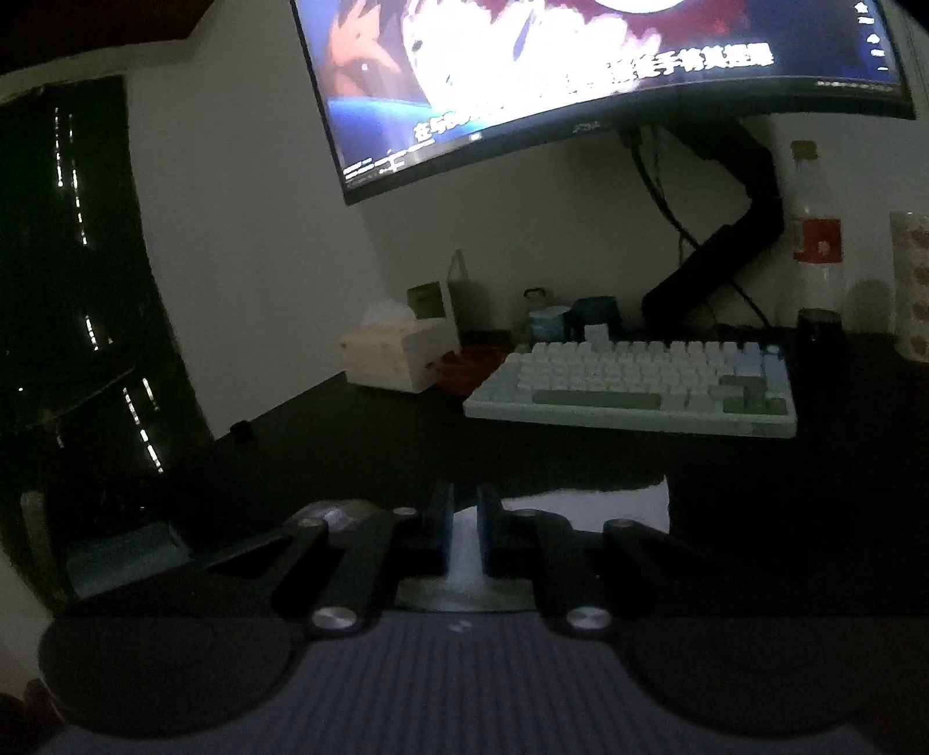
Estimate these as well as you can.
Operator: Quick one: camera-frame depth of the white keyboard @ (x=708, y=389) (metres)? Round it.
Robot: It's 0.32 metres away.
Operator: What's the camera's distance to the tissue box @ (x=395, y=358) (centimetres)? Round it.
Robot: Roughly 52 centimetres from the viewpoint.
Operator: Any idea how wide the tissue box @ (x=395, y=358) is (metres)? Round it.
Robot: 0.08 metres or so.
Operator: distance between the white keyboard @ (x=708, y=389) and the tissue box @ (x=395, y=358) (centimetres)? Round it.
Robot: Around 35 centimetres.
